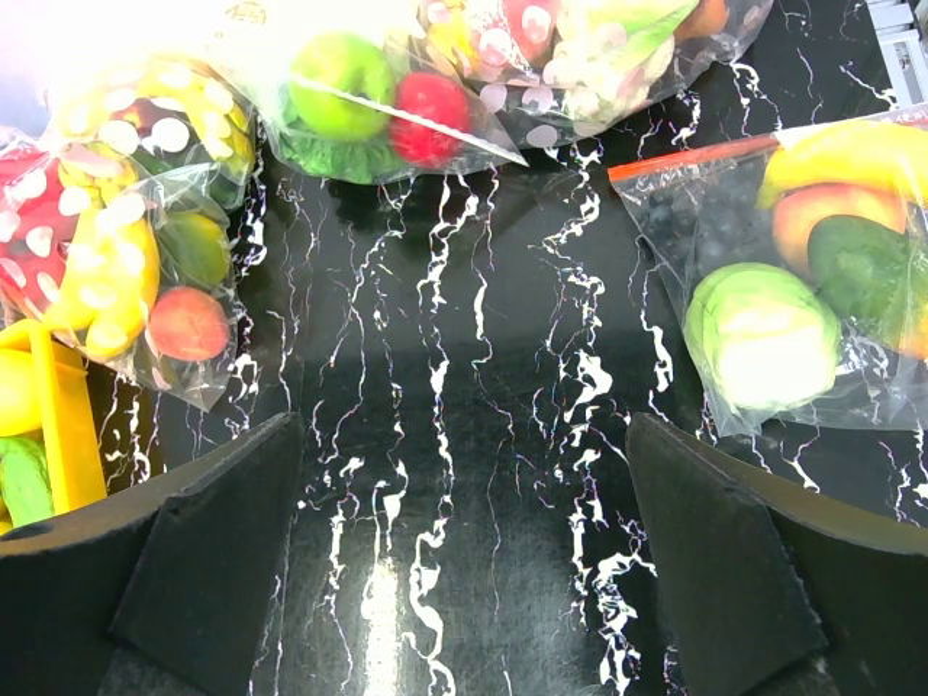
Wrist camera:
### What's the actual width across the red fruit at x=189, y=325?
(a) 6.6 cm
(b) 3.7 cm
a

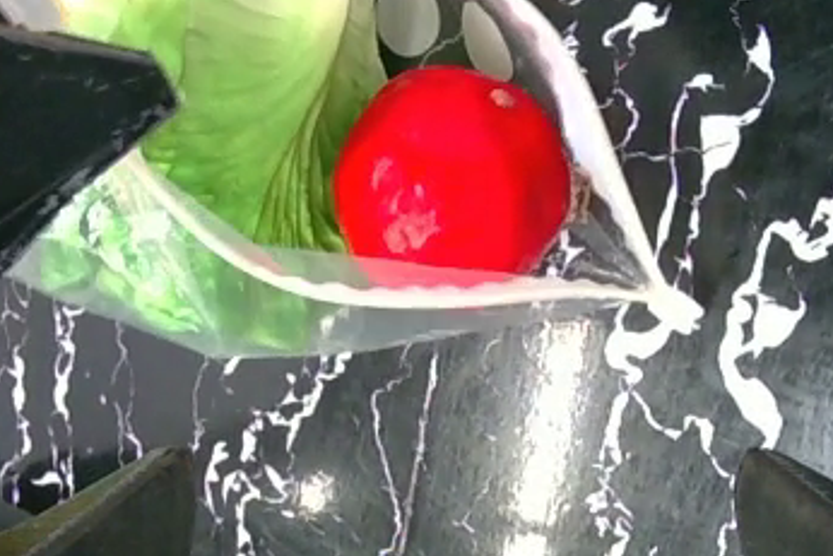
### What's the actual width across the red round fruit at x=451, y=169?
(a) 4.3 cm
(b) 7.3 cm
b

